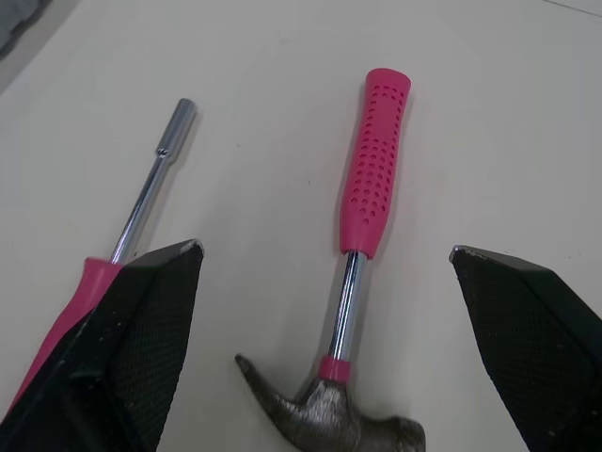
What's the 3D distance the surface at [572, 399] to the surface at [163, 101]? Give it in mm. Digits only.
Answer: 199
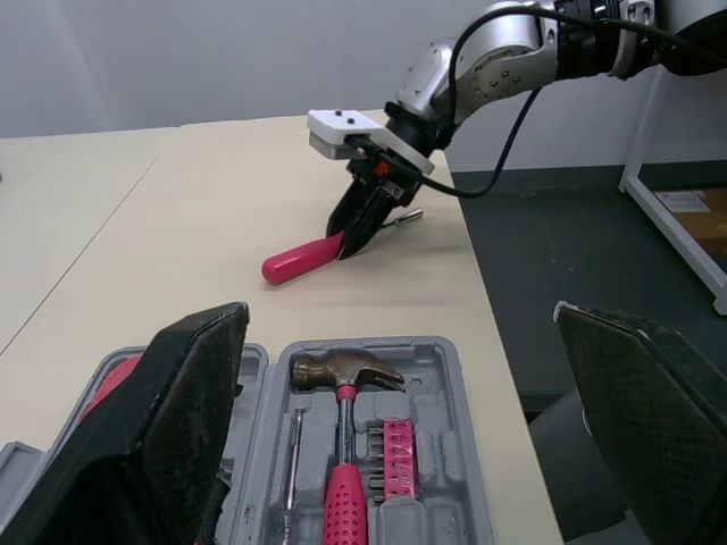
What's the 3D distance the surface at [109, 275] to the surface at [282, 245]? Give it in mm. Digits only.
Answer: 164
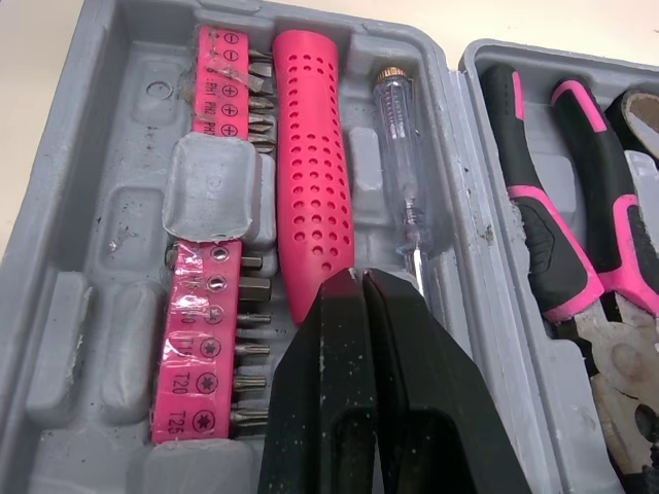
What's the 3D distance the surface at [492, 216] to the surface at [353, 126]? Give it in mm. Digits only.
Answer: 54
